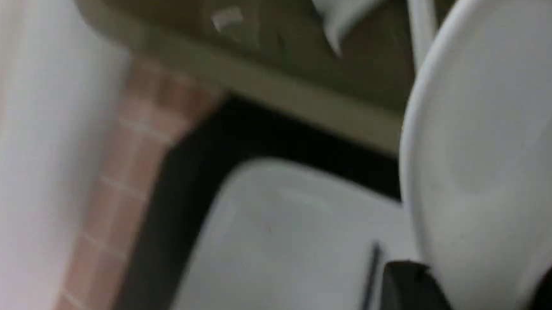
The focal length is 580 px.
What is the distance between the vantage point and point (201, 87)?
35.2cm

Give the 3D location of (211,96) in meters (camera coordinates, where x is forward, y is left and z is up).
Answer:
(0.349, 0.039, 0.036)

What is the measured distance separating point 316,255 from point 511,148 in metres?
0.224

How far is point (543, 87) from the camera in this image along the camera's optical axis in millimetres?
97

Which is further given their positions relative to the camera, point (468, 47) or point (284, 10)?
point (284, 10)

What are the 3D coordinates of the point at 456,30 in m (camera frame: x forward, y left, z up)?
(0.087, -0.027, 0.018)

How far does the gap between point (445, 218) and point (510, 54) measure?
1.33 inches

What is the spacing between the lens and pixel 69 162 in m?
0.338

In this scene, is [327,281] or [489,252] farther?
[327,281]

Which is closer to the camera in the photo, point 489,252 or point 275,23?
point 489,252

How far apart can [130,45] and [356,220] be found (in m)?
0.149

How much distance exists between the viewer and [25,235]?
1.059ft

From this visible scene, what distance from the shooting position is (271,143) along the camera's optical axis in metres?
0.332

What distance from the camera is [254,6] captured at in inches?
13.39

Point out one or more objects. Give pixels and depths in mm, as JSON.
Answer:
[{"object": "spoon", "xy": [505, 127], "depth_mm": 102}]

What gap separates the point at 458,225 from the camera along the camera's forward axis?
0.111 metres

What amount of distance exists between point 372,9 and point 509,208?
22.2 cm

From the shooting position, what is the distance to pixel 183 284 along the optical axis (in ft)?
1.129
